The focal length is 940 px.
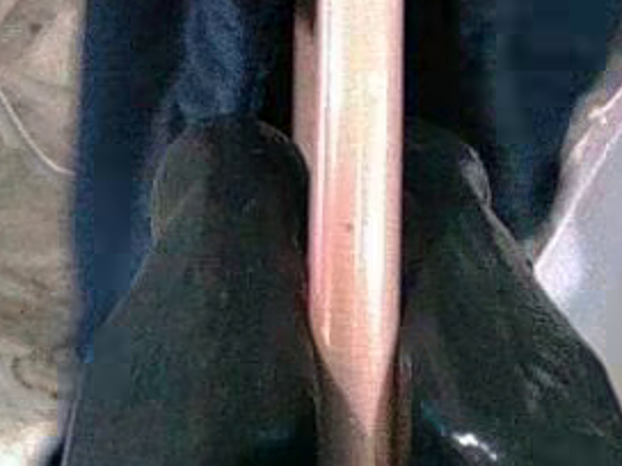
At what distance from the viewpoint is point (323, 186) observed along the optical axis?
6.7 centimetres

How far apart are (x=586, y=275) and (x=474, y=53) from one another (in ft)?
1.665

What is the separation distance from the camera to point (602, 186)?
554mm

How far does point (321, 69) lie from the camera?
7.0 centimetres

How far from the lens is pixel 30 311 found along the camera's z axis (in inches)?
38.62

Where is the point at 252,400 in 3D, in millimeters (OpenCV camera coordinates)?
(-4, 10, 59)

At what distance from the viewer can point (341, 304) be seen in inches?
2.59

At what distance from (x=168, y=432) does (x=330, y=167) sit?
0.071 ft

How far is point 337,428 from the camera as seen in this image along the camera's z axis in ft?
0.215

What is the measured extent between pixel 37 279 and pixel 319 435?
98.9 cm

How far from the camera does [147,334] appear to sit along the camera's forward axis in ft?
0.212

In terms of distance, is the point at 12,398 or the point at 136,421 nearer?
the point at 136,421

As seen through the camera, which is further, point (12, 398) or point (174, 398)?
point (12, 398)

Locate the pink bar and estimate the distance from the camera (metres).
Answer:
[360,17], 0.070 metres

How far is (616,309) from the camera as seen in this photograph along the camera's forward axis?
0.576 metres

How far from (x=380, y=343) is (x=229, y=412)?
0.042ft

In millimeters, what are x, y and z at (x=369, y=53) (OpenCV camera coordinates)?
(4, -14, 69)
